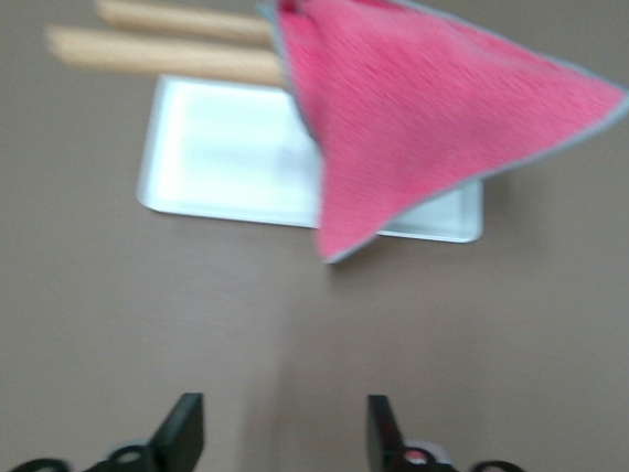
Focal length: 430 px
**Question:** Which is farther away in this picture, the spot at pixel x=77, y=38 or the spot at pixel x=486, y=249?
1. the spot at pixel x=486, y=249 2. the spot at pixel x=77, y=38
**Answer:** 1.

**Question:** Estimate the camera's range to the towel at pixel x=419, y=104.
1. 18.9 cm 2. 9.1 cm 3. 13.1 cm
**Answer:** 1.

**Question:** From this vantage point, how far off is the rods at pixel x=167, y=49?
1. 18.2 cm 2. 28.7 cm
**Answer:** 1.

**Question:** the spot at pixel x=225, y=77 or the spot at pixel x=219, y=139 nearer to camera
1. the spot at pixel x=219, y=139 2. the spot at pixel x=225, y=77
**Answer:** 2.

